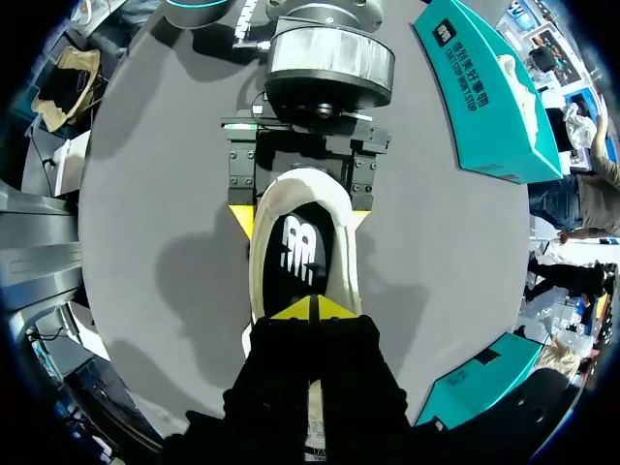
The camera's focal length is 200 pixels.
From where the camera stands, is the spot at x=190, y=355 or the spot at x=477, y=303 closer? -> The spot at x=190, y=355
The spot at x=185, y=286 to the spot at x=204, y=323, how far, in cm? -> Approximately 5.0 centimetres
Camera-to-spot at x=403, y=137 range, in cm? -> Approximately 24.4 centimetres
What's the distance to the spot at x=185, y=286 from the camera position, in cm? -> Approximately 19.6 centimetres
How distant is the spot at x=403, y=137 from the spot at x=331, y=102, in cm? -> Approximately 20.0 centimetres
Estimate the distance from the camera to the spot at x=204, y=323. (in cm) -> Approximately 19.9 centimetres
